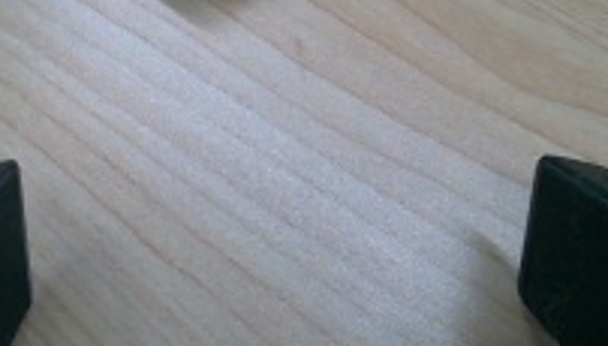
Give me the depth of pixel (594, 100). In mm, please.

128 mm.

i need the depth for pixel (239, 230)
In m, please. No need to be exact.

0.11 m.

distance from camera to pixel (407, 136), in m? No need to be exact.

0.12 m.

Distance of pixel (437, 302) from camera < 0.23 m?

Yep.

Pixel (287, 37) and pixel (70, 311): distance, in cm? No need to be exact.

6 cm.

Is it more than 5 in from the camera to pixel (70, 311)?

Nope.

